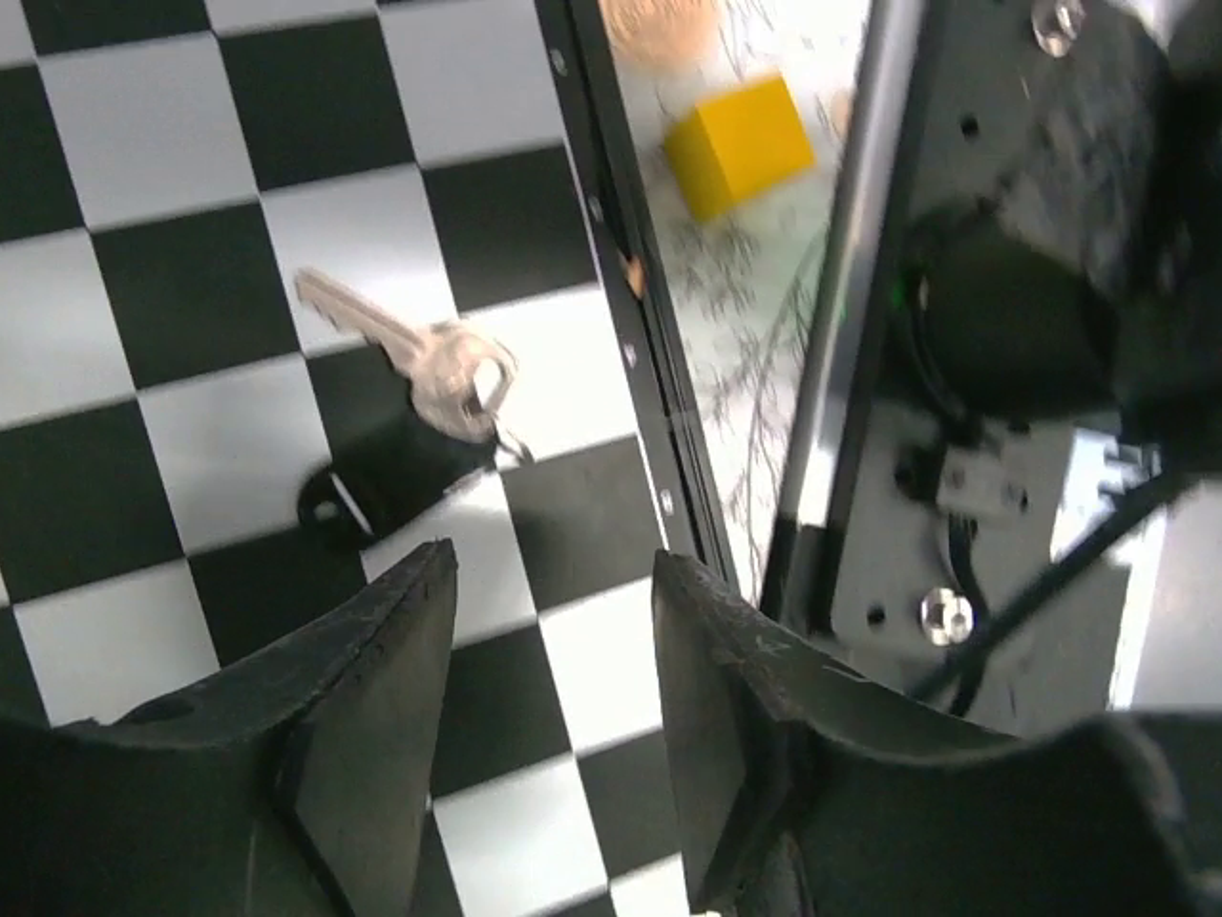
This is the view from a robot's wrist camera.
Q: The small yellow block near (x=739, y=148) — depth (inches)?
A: 8 inches
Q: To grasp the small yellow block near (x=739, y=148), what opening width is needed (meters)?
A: 0.03 meters
